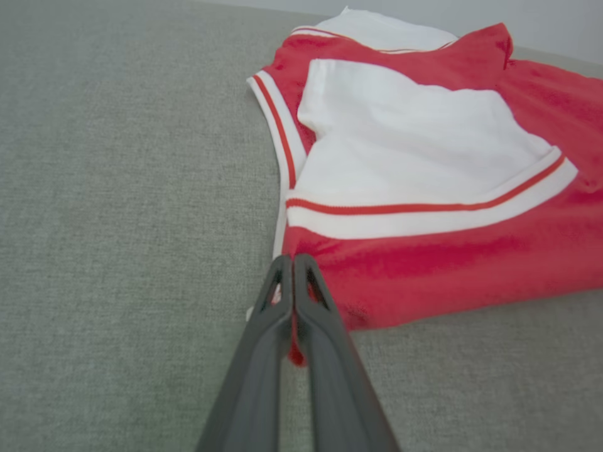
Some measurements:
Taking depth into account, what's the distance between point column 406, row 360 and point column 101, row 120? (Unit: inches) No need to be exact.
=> 8 inches
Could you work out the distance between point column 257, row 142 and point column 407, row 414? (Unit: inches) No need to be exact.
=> 6 inches
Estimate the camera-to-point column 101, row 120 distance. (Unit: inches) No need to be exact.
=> 7 inches
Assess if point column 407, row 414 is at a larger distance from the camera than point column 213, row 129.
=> no
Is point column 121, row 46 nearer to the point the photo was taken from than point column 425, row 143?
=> no
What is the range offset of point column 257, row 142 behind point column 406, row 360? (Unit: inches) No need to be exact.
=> 2 inches
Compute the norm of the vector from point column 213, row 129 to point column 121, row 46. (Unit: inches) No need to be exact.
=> 5 inches
